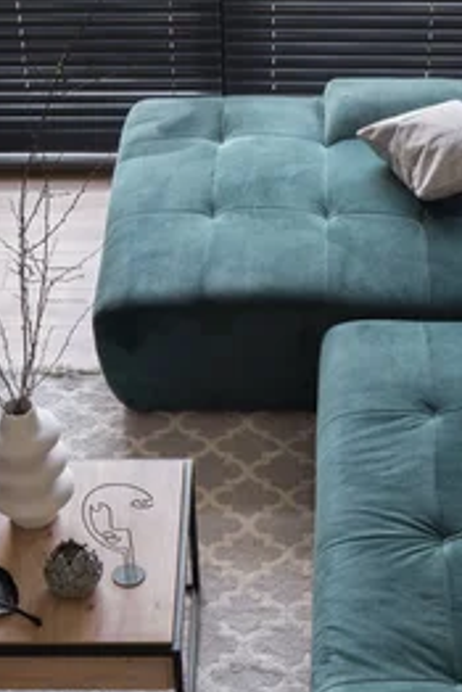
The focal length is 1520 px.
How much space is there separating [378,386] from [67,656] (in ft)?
3.04

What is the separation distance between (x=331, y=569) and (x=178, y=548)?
0.30 metres

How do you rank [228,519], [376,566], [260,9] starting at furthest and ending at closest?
[260,9] > [228,519] > [376,566]

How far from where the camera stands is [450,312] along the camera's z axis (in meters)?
3.55

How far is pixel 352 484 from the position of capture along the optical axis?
121 inches

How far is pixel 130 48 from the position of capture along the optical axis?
4585 millimetres

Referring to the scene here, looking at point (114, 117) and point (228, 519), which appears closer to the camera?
point (228, 519)

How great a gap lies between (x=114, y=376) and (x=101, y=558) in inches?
33.6

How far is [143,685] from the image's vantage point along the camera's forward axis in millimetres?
2839

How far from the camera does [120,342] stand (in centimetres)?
364

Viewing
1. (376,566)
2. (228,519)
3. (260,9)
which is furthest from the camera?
(260,9)

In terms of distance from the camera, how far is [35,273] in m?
4.23

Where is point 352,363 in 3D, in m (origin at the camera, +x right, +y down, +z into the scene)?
(0.27, 0.04, 3.38)

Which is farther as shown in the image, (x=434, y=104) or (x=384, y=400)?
(x=434, y=104)

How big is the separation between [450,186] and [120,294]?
86 centimetres

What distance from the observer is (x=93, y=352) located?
4.06 metres

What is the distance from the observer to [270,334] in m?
3.60

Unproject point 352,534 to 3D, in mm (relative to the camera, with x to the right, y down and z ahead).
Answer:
(234, 363, 2975)

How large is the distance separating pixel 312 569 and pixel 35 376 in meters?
1.02

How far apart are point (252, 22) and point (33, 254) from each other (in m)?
0.97

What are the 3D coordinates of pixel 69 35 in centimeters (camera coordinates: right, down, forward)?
(-49, -94, 456)

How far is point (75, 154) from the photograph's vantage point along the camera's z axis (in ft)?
15.8

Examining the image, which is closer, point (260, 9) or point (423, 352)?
point (423, 352)
